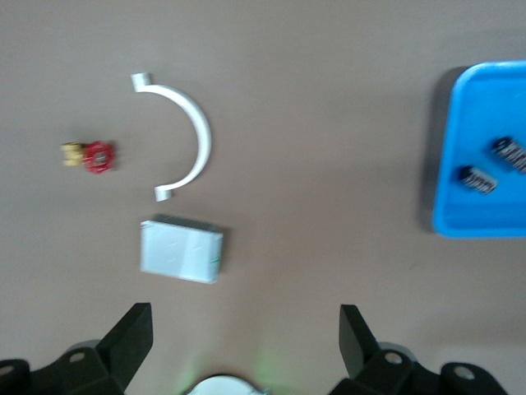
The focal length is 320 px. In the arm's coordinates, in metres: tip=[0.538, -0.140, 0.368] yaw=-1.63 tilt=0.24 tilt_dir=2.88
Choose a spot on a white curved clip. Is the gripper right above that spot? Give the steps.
White curved clip: at (141, 81)
Going straight down, the gripper lands at: (270, 165)
Offset right in the image ~ -0.186 m
Offset up in the image ~ 0.131 m
Image right, in the arm's axes = (cos(yaw), sin(yaw)) = (cos(-1.63), sin(-1.63)) = (-0.059, -0.998)
Image up, in the arm's axes = (-sin(yaw), cos(yaw)) = (0.998, -0.059)
Move = offset right * image right + offset up * image up = -0.186 * (-0.059, -0.998) + 0.131 * (0.998, -0.059) = (0.142, 0.178) m
New position = tip + move = (0.538, -0.140) + (0.142, 0.178) = (0.680, 0.038) m
Distance to move = sqrt(0.142**2 + 0.178**2) = 0.228 m
Lined up (within 0.02 m)? 0.228 >= 0.02, so no
